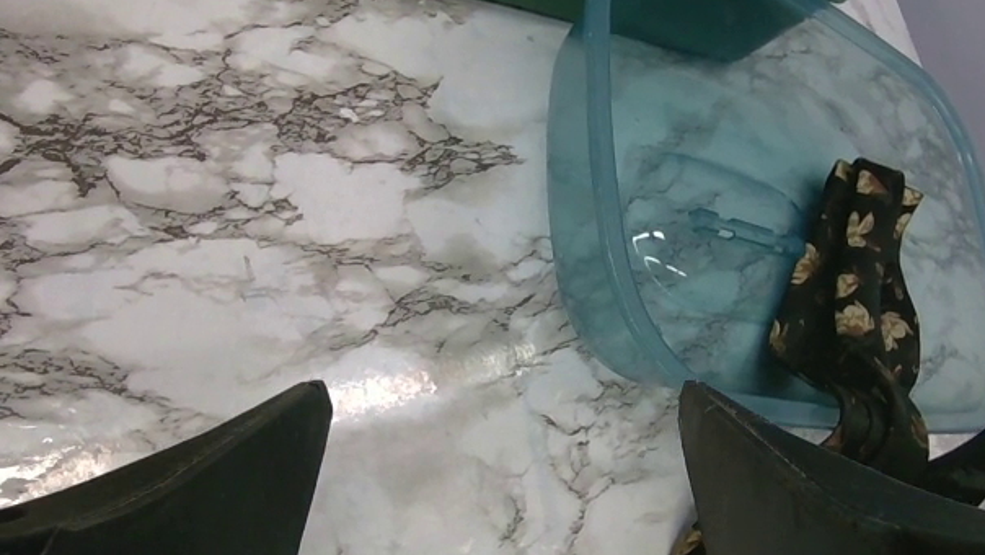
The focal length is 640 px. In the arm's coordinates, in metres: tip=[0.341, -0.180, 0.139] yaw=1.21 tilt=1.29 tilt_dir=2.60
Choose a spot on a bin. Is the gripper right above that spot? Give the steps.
Bin: at (620, 226)
Where the gripper would land: (345, 461)
Offset right in the picture ~ 0.074 m
Offset up in the picture ~ 0.084 m
Picture right, in the arm's axes = (cos(yaw), sin(yaw)) = (cos(1.21), sin(1.21)) = (0.353, 0.936)
Picture up, in the arm's axes = (-sin(yaw), cos(yaw)) = (-0.936, 0.353)
Move = offset right * picture right + offset up * picture up = 0.074 * (0.353, 0.936) + 0.084 * (-0.936, 0.353) = (-0.053, 0.099) m
New position = tip + move = (0.341, -0.180) + (-0.053, 0.099) = (0.288, -0.081) m
Distance to move = sqrt((-0.053)**2 + 0.099**2) = 0.112 m
Lined up (within 0.02 m)? 0.112 >= 0.02, so no
